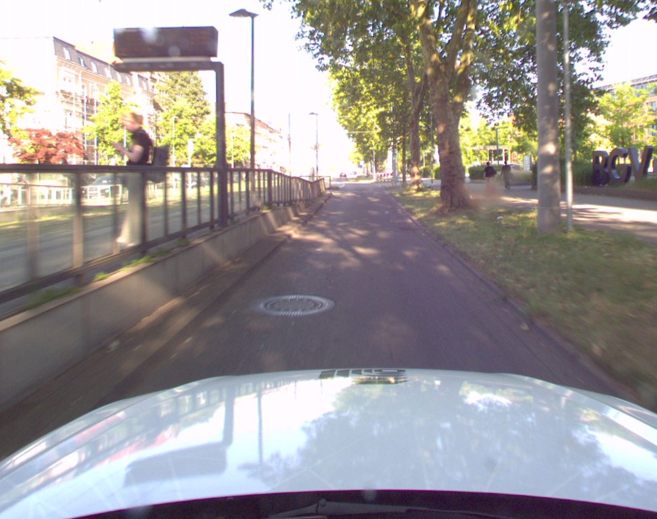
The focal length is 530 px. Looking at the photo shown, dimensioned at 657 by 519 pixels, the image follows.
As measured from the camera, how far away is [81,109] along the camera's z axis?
69117mm

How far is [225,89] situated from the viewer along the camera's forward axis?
860 centimetres

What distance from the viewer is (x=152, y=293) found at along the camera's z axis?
17.8 feet

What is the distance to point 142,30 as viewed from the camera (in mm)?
8210

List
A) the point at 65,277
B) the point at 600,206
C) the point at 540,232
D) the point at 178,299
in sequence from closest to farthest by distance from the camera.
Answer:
the point at 65,277
the point at 178,299
the point at 540,232
the point at 600,206

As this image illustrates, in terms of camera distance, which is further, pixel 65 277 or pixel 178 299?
pixel 178 299

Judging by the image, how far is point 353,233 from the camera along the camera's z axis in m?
13.6

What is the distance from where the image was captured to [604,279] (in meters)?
6.15

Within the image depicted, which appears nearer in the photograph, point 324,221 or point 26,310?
point 26,310

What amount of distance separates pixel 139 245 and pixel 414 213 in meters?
13.3

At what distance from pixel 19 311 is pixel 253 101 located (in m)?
8.85

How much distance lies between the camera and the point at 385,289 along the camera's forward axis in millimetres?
7175

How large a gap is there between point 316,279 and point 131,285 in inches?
127

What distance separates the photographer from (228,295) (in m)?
6.71

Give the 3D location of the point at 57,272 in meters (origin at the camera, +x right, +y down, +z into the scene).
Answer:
(-1.95, 0.07, 4.00)

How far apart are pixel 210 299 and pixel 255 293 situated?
96cm

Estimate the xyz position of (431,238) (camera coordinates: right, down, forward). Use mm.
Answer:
(2462, -511, 12583)

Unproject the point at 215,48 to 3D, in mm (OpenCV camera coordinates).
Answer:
(-1832, -3375, 8289)

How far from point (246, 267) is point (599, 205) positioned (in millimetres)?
12591

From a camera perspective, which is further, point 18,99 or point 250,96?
point 18,99

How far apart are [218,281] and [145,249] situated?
5.41ft

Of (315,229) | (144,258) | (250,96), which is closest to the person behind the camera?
(144,258)

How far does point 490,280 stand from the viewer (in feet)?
23.4
